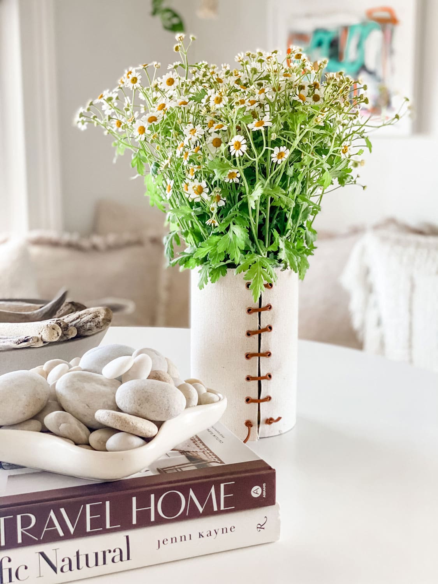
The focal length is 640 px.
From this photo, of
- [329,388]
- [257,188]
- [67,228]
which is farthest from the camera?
[67,228]

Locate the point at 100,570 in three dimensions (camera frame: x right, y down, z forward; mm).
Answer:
(-97, 227, 521)

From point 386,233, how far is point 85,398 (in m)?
1.65

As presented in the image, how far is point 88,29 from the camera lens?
2545 millimetres

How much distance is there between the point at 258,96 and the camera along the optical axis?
26.9 inches

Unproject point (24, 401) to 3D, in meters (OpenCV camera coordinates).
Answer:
(-0.17, 0.09, 0.55)

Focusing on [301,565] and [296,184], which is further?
[296,184]

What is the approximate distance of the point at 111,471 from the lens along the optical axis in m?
0.51

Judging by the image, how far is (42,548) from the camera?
1.65ft

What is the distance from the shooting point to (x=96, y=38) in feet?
8.45

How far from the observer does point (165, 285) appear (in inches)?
98.5

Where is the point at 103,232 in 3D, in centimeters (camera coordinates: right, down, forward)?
(-48, -25, 264)

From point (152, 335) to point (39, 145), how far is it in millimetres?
1523

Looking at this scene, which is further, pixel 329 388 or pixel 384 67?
pixel 384 67

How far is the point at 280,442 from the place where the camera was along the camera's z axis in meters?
0.80

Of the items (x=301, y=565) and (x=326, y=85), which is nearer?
(x=301, y=565)

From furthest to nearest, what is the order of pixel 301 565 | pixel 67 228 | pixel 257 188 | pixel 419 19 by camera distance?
pixel 67 228, pixel 419 19, pixel 257 188, pixel 301 565

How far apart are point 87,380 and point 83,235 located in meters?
2.23

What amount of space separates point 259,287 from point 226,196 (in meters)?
0.11

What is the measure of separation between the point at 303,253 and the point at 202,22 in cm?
234

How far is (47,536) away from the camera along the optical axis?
502 millimetres

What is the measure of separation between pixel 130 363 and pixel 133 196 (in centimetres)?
234

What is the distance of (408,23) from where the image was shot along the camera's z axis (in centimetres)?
218
